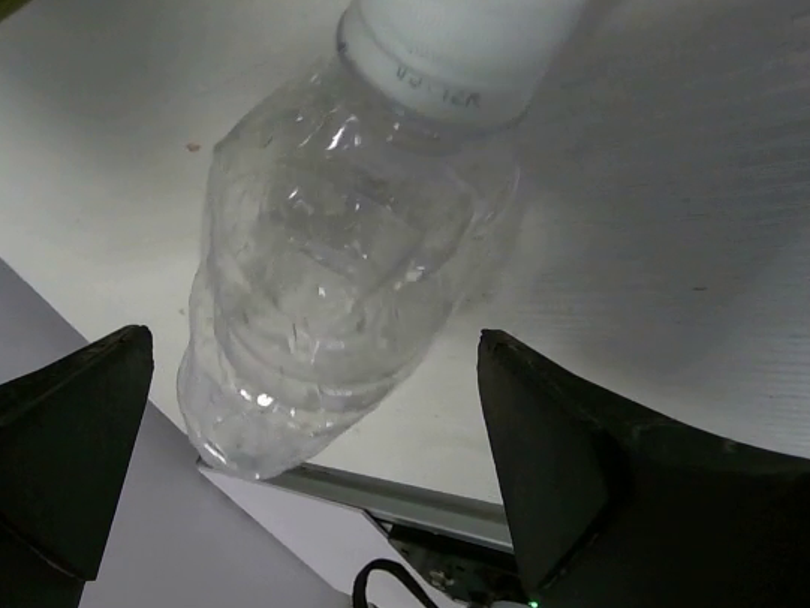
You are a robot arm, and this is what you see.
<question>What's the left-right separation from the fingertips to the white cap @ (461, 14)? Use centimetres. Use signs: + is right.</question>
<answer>2.3</answer>
